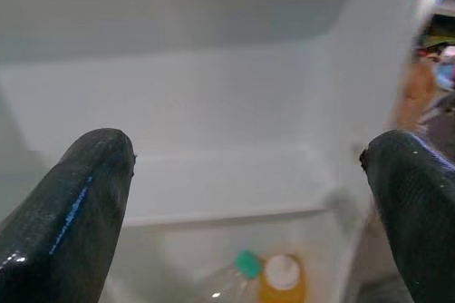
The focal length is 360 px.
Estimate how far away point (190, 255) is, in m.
0.416
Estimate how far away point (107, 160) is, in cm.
8.2
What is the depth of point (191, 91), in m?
0.283
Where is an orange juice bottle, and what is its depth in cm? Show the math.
Location: (280, 295)
Edges: (258, 293), (305, 295)
Apparent span = √((305 - 258)² + (295 - 293)²) = 47 px
Physical span ≈ 5.4 cm
Depth = focal length · physical span / apparent span = 360 · 5.4 / 47 = 41.4 cm
